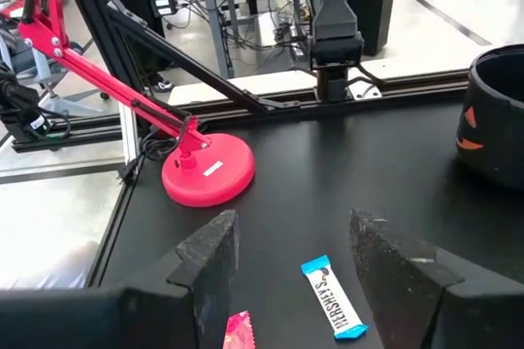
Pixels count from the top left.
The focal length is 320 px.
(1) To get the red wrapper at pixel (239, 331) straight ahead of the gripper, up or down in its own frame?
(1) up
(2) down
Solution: 2
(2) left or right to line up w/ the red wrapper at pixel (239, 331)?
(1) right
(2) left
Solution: 2
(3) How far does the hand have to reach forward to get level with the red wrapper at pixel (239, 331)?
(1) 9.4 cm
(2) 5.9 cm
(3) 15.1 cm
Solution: 3
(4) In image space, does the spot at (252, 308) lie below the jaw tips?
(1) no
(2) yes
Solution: 2
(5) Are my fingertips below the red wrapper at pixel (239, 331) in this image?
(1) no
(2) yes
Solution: 1
